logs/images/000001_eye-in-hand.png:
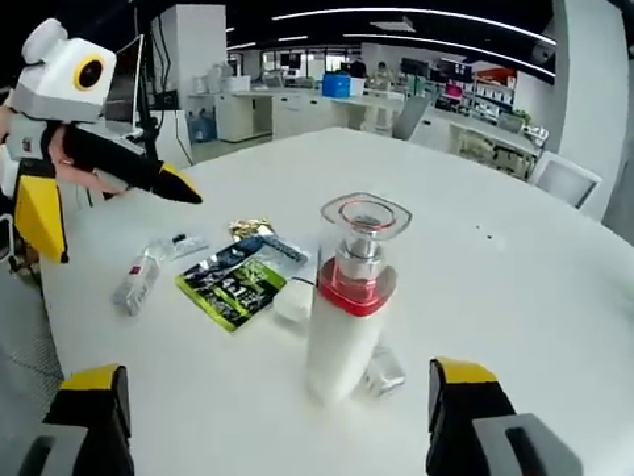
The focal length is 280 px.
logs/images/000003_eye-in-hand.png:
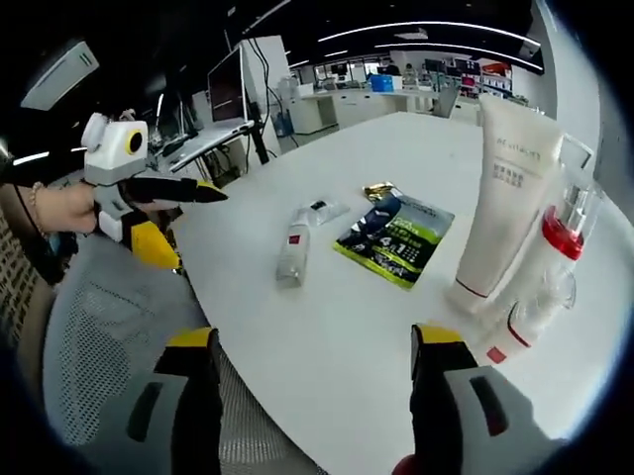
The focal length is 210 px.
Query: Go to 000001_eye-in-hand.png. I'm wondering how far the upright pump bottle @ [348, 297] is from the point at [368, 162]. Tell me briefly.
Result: Approximately 26.1 inches.
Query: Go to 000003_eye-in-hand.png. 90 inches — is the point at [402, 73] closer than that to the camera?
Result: No
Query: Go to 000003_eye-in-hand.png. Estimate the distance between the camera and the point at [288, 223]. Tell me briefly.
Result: The camera is 13.0 inches from the point at [288, 223].
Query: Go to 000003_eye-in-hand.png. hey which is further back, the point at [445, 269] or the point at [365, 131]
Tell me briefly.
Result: The point at [365, 131] sits farther back.
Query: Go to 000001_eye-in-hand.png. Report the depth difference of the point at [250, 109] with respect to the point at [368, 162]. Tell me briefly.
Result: It's 109.0 inches farther away.
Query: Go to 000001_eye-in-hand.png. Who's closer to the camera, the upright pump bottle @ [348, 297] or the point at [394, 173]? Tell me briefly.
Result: The upright pump bottle @ [348, 297].
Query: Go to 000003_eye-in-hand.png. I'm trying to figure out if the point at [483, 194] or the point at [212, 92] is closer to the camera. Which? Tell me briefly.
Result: The point at [483, 194] is nearer.
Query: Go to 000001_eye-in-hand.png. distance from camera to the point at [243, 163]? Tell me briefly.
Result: I'd say 27.3 inches.
